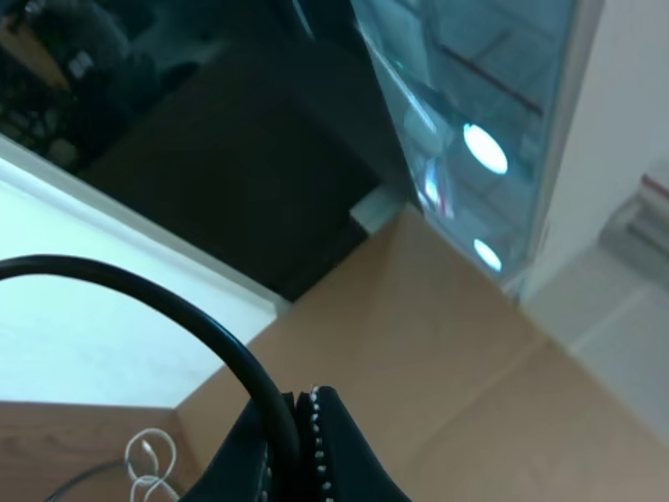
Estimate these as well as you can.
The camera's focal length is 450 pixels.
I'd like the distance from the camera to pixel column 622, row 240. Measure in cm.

324.9cm.

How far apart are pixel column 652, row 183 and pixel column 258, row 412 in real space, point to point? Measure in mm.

3312mm.

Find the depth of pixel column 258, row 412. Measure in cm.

7.6cm.

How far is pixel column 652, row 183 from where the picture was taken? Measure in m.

2.785m.

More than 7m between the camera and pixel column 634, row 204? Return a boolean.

False

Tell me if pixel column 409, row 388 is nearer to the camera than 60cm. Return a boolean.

False

